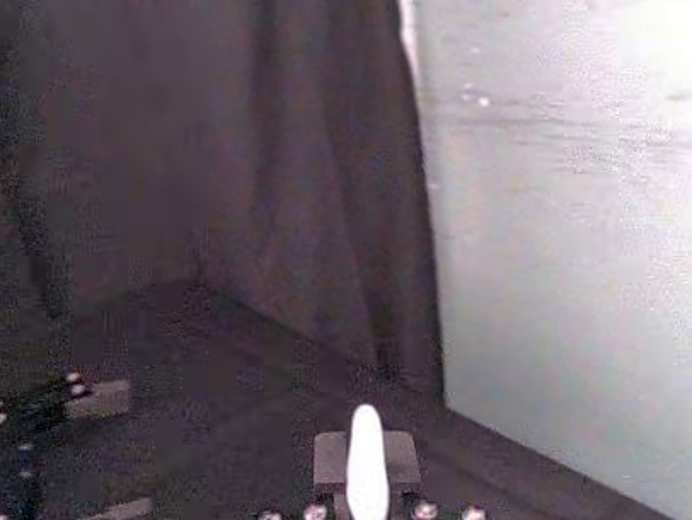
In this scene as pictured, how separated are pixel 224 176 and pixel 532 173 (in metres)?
0.374

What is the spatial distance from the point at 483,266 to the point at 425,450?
42.0 cm

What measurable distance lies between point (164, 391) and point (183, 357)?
0.205 ft

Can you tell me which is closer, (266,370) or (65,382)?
(65,382)

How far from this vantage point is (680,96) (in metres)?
0.618

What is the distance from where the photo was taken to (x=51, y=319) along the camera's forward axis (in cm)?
80.0

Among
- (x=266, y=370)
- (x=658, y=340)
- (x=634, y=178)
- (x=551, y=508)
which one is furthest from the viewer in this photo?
(x=658, y=340)

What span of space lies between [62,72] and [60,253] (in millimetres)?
214

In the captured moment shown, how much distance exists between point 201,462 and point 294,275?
419mm

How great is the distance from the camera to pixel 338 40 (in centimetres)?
80.4

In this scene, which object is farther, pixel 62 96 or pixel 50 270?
pixel 50 270

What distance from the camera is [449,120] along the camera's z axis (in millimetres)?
832

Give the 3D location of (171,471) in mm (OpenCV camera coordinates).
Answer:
(-130, 155, 505)

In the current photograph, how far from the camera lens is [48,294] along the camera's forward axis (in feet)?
2.611

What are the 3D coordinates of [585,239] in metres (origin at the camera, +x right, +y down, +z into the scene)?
(0.262, -0.024, 0.747)

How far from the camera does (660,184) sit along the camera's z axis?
66.2 cm

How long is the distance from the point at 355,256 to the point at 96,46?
417 millimetres

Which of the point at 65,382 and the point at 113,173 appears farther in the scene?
the point at 113,173

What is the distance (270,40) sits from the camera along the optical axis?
79.3cm

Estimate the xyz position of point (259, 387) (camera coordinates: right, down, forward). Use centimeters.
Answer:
(-7.6, 11.1, 59.6)

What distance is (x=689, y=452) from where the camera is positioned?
746 millimetres

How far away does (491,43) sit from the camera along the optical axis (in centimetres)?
74.6

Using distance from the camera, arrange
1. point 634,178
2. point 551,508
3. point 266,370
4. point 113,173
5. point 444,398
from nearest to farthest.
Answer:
point 551,508, point 266,370, point 634,178, point 113,173, point 444,398
